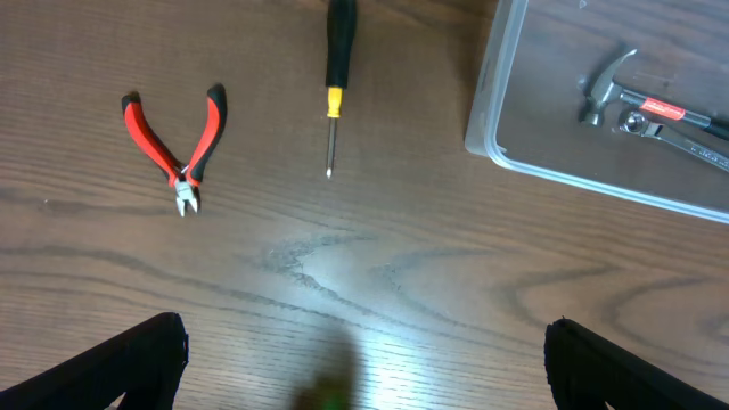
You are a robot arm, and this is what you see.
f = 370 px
left shift needed to align gripper with the black-and-yellow screwdriver at x=337, y=56?
Yes.
Distance the end effector must still advance to draw even with the wrench at x=636, y=124? Measure in cm.
24.5
How much reach is still needed along the approach axis to get level with the container at x=555, y=39? Measure in cm.
26.9
Sideways, where's the hammer at x=608, y=91 compared to the fingertips? Measure in cm.
20.6 to the right
Is the container at x=555, y=39 rightward of where the gripper currently is?
Yes.
